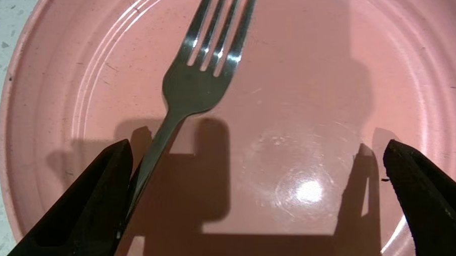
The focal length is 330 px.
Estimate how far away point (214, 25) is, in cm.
13.4
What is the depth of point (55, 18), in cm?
11.8
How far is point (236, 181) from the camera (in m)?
0.131
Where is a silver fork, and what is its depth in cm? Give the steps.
Pixel: (193, 88)
Edge pixels: (162, 86), (210, 109)
Size in pixels = √((210 - 162)² + (109 - 86)²) = 53 px
Physical size ≈ 2.2 cm
Depth = focal length · physical size / size in pixels = 330 · 2.2 / 53 = 13.7 cm
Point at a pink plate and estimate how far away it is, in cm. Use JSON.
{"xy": [267, 247], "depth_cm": 13.0}
